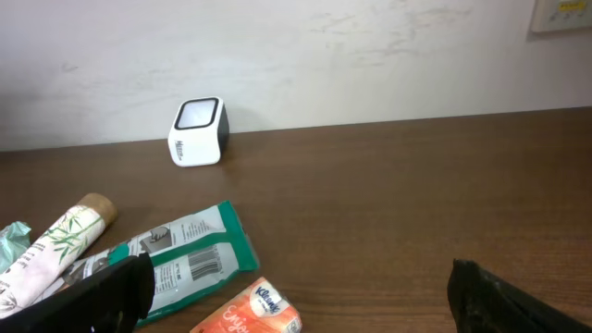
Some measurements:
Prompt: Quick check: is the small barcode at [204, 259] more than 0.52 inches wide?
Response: yes

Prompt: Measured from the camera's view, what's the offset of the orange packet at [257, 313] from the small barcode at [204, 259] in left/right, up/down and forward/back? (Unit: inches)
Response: right by 2.5; down by 0.8; back by 3.0

